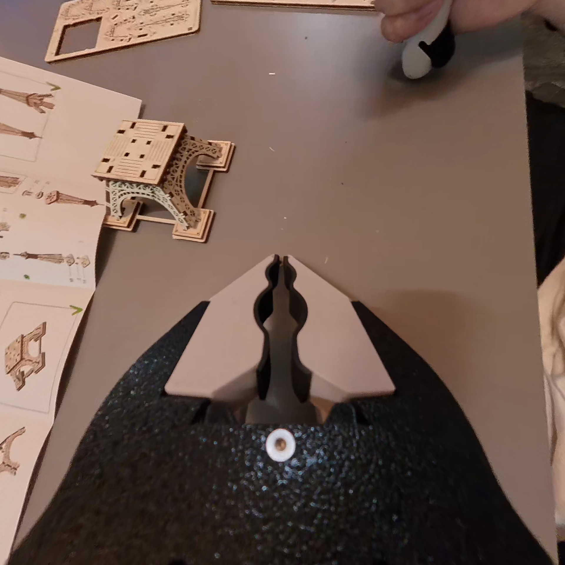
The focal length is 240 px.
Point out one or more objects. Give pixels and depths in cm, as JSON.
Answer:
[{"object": "open instruction booklet", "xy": [46, 153], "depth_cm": 18.1}, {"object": "grey table", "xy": [367, 183], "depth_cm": 16.2}, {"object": "punched wooden part sheet", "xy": [122, 27], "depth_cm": 24.1}]

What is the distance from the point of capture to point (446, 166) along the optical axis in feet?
0.515

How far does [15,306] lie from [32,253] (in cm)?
3.9

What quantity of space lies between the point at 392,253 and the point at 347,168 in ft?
0.226

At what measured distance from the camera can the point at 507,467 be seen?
114 mm

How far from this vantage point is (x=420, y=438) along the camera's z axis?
5.5 centimetres

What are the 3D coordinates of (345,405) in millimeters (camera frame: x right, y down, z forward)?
(16, 31, 61)

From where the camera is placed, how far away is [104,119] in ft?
0.645

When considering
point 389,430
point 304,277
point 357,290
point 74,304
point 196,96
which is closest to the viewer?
point 389,430

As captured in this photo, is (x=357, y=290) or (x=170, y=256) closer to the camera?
(x=357, y=290)

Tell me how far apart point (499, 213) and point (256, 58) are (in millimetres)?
227

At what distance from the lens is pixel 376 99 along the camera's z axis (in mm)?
179

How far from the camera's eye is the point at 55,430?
14.9cm

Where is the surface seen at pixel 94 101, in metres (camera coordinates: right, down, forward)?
(-0.156, -0.150, 0.197)

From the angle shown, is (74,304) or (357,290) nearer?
(357,290)

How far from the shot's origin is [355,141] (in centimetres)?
17.2

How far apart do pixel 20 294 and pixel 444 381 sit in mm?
280

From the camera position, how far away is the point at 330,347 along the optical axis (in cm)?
7.7
